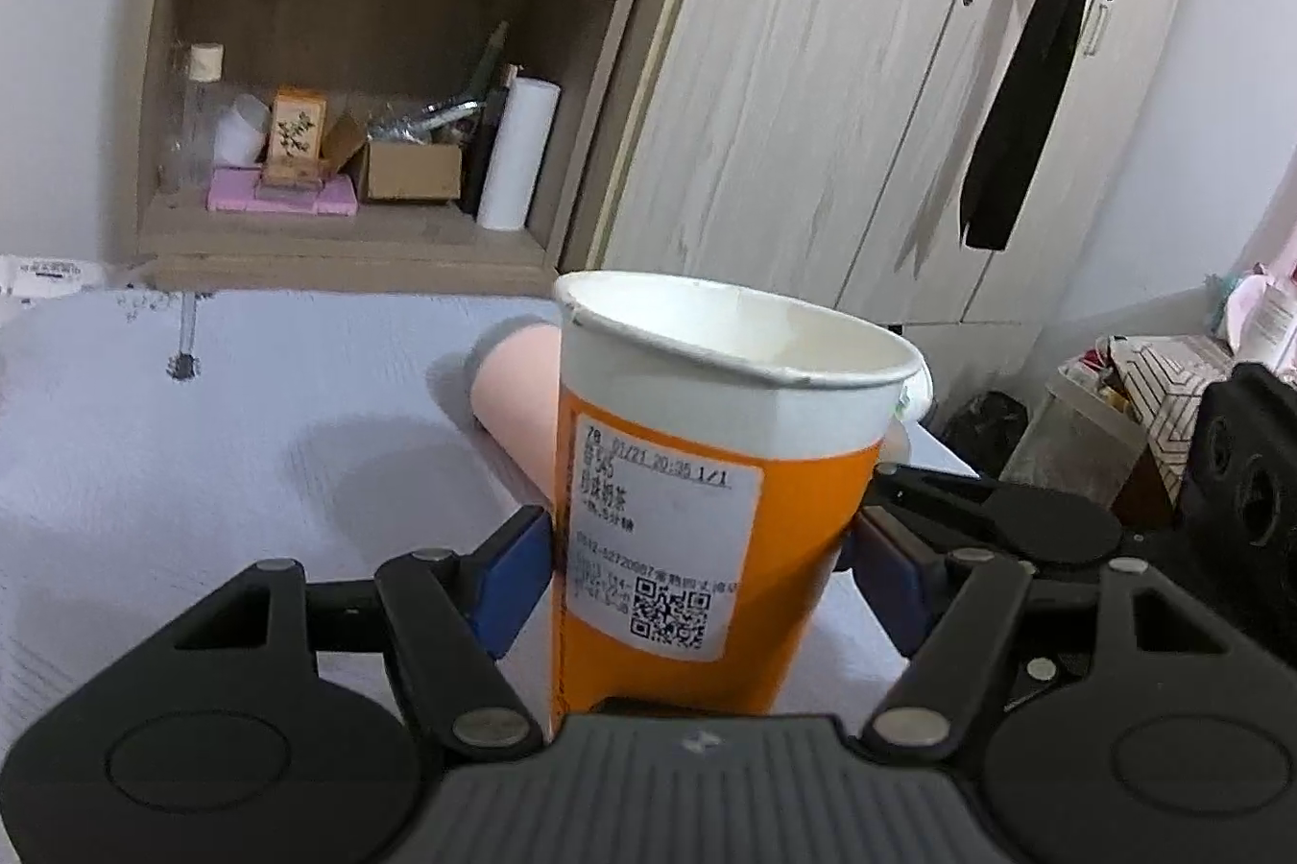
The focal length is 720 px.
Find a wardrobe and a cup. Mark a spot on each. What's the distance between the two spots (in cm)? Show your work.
Wardrobe: pixel (802, 130), depth: about 79.6 cm
Cup: pixel (722, 416), depth: about 11.1 cm
Difference across the image: about 29.1 cm
Depth difference = 79.6 - 11.1 = 68.5 cm
Straight-line distance = sqrt(difference across the image^2 + depth difference^2) = sqrt(29.1^2 + 68.5^2) = 74.4 cm
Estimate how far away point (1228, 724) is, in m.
0.048
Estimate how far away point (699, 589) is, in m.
0.120
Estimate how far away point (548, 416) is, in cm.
30.6
